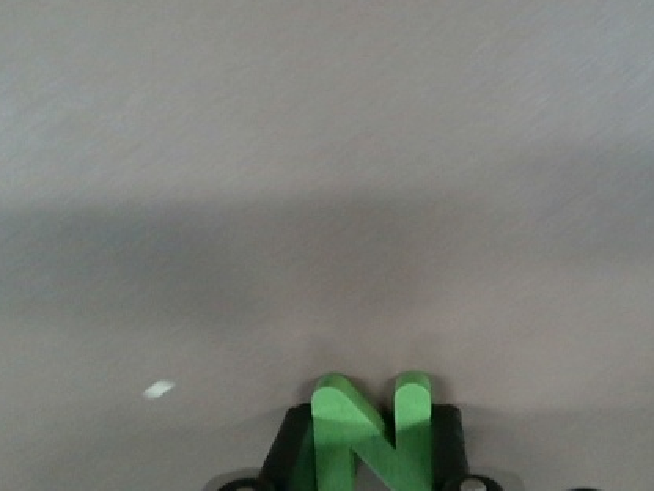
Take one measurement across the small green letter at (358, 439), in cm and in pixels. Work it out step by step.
Actual span ≈ 2.8 cm
Opposite edges: (315, 441), (430, 438)
Span in the image = √((430 - 315)² + (441 - 438)²) = 115 px
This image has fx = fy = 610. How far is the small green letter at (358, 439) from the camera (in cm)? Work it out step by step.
Distance = focal length × actual span / span in the image = 610 × 2.8 / 115 = 14.9 cm
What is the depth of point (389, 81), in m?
0.151
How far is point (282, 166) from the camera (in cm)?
15.3
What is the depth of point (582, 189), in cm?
15.2
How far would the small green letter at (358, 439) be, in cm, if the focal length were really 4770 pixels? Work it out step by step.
Distance = focal length × actual span / span in the image = 4770 × 2.8 / 115 = 116.1 cm
